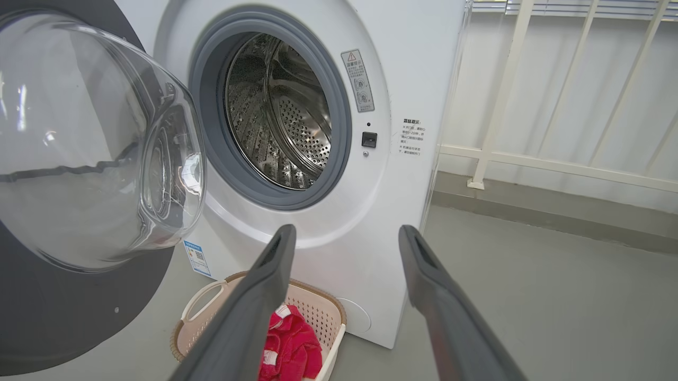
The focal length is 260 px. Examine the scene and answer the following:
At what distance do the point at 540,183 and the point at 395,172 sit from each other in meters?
1.272

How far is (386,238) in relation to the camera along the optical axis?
1.478ft

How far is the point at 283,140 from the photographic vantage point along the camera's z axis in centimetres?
88.4

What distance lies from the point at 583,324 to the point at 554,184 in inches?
32.03

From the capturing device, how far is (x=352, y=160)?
1.421 ft

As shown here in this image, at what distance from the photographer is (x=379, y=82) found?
0.357m

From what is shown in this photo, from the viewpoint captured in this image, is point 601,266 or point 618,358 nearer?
point 618,358

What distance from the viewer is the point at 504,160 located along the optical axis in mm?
1179

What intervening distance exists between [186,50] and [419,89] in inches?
16.92

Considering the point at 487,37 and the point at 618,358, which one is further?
the point at 487,37

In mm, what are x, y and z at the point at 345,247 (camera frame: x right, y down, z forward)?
(14, 66, 496)

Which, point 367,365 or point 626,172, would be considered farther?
point 626,172

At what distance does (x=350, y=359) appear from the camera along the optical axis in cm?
58.9

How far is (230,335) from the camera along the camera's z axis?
0.205 feet

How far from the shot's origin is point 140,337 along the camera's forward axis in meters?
0.624

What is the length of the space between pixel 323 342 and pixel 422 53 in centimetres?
59.9

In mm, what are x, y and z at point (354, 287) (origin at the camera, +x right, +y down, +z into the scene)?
(34, 155, 536)

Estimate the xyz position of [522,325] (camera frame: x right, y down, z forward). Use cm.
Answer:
(49.8, 30.4, 68.1)

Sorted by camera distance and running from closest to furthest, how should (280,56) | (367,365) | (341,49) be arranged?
1. (341,49)
2. (367,365)
3. (280,56)

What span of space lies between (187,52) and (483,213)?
4.041 ft

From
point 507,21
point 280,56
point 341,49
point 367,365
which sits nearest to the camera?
point 341,49

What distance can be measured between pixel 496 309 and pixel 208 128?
2.873 ft

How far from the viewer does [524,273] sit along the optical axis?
86.2 centimetres
